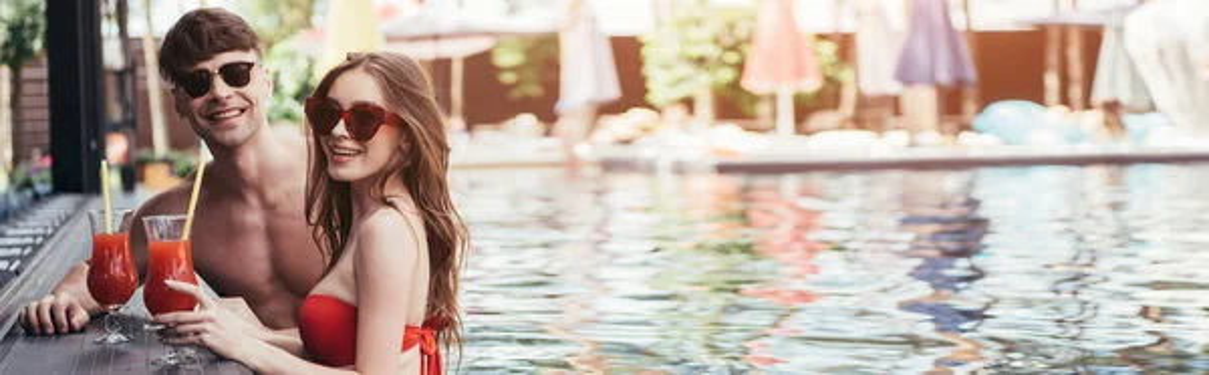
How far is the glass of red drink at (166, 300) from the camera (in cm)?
290.2
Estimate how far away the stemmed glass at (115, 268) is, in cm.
316.0
